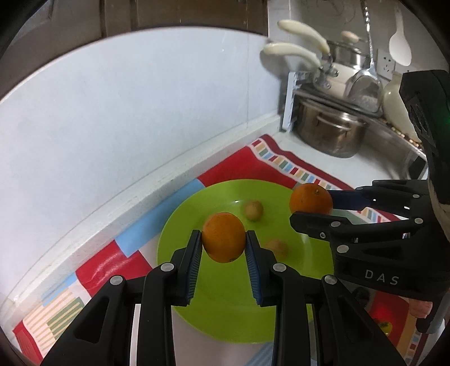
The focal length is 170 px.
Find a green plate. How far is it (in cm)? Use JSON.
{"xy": [222, 309], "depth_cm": 14.5}
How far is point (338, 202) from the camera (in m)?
0.133
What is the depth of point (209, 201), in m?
0.242
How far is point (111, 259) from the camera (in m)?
0.180
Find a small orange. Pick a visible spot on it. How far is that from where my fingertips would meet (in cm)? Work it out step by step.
Where the fingertips would meet: pixel (222, 235), depth ≈ 13.1 cm
Small orange: pixel (224, 231), depth ≈ 10.3 cm
Ahead = object depth − fingertip depth = 10.3 − 13.1 = -2.8 cm
Right of the fingertips ≈ 0.1 cm
Down from the fingertips ≈ -1.0 cm
Straight-line distance = √(ahead² + right² + down²) = √((-2.8)² + 0.1² + (-1.0)²) = 3.0 cm
